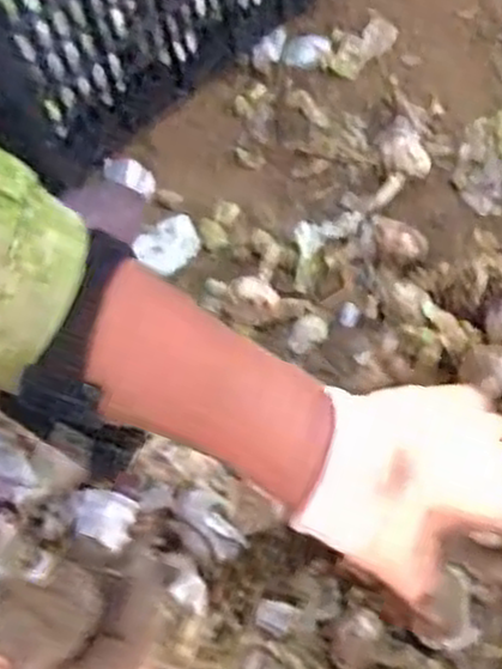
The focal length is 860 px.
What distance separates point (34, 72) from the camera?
2.433ft

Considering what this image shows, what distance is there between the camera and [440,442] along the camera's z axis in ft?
1.37

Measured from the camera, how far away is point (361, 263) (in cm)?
74.2

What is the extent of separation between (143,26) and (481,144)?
335 millimetres

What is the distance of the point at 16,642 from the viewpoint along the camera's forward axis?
1.014ft

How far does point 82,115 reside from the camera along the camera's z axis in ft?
2.64

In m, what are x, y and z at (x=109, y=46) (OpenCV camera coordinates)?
(-0.125, -0.261, 0.790)

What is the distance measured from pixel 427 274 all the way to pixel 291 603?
285mm

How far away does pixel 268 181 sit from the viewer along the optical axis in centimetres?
83.4

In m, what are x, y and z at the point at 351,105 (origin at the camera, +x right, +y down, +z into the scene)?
(0.101, -0.226, 0.837)

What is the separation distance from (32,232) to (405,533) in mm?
210

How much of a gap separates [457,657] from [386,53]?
61.7cm

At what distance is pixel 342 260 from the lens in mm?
744

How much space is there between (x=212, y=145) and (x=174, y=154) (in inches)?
1.55

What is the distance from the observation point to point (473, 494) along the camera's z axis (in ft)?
1.31

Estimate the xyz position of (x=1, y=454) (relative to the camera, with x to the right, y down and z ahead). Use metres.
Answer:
(-0.176, 0.085, 0.644)

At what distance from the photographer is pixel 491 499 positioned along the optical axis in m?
0.40

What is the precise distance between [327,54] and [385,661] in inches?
23.46
